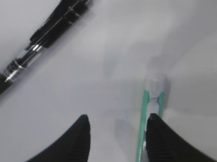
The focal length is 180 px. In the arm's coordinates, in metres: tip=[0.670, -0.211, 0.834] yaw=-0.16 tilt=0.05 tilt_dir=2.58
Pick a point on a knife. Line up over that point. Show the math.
Knife: pixel (152, 96)
Spot straight below the gripper: (118, 96)
Offset right in the picture ≈ 0.026 m
Offset up in the picture ≈ 0.006 m
Picture right, in the arm's axes = (cos(yaw), sin(yaw)) = (cos(-0.16), sin(-0.16)) = (0.987, -0.159)
Picture up, in the arm's axes = (-sin(yaw), cos(yaw)) = (0.159, 0.987)
Move = offset right × picture right + offset up × picture up = 0.026 × (0.987, -0.159) + 0.006 × (0.159, 0.987) = (0.027, 0.002) m
Target = tip + move = (0.670, -0.211) + (0.027, 0.002) = (0.697, -0.209) m
Distance to move = √(0.027² + 0.002²) = 0.027 m
Lined up before moving (within 0.02 m)? 0.027 ≥ 0.02, so no
